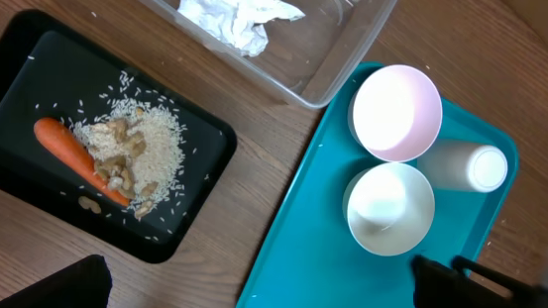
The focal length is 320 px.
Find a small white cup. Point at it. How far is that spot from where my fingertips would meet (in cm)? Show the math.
Where the fingertips would meet: at (261, 273), depth ≈ 9.5 cm
Small white cup: at (388, 196), depth ≈ 44.1 cm
Ahead = object depth - fingertip depth = 44.1 - 9.5 = 34.6 cm
Right of the fingertips ≈ 17.2 cm
Down from the fingertips ≈ 1.7 cm
Total distance = √(ahead² + right² + down²) = √(34.6² + 17.2² + 1.7²) = 38.7 cm
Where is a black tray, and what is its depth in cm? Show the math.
Pixel: (48, 68)
Edge pixels: (46, 210), (132, 68)
Size in pixels = √((132 - 46)² + (210 - 68)²) = 166 px
Actual size ≈ 19.8 cm
Depth = focal length × actual size / size in pixels = 320 × 19.8 / 166 = 38.2 cm
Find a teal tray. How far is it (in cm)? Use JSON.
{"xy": [325, 288], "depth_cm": 45.1}
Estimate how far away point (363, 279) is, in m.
0.46
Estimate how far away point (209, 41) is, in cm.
32.4
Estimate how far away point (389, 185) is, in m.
0.44
